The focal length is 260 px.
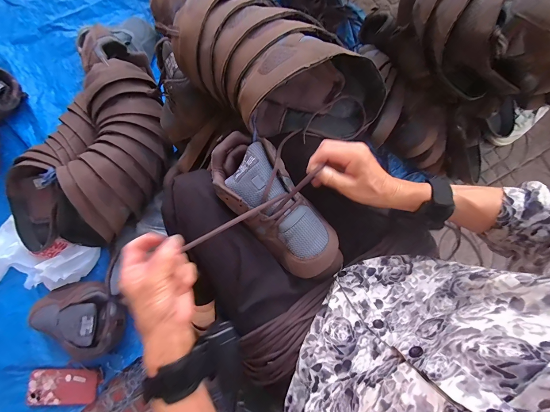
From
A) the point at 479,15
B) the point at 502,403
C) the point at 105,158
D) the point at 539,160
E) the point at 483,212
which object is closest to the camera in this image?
the point at 502,403

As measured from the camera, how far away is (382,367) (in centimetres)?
26.2

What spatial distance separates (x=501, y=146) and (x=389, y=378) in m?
0.86

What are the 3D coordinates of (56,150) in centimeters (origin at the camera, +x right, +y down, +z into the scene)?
(-52.4, -13.3, 63.5)

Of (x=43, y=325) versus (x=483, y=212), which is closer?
(x=483, y=212)

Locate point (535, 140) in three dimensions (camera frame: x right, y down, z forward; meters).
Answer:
(0.794, -0.199, 0.807)

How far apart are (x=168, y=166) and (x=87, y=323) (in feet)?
1.32

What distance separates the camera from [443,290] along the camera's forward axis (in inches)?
11.36

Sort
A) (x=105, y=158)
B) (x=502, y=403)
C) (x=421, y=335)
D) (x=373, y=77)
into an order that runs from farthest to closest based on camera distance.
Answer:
(x=105, y=158) → (x=373, y=77) → (x=421, y=335) → (x=502, y=403)

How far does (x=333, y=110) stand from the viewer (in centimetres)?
42.7

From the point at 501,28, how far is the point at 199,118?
0.52 m

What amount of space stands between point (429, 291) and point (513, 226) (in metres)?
0.12

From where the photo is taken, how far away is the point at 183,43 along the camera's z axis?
36.6 cm

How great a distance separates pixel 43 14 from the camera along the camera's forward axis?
34.71 inches

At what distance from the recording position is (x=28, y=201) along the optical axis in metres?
0.66

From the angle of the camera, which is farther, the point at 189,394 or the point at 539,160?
the point at 539,160

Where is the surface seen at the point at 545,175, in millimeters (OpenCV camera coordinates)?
(798, -89, 781)

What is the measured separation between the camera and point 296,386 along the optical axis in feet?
1.09

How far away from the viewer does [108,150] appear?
0.59 m

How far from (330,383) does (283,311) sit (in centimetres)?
10.7

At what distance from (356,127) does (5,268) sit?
0.95 metres

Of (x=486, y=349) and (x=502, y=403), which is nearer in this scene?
(x=502, y=403)

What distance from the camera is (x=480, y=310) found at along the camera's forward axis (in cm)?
23.7
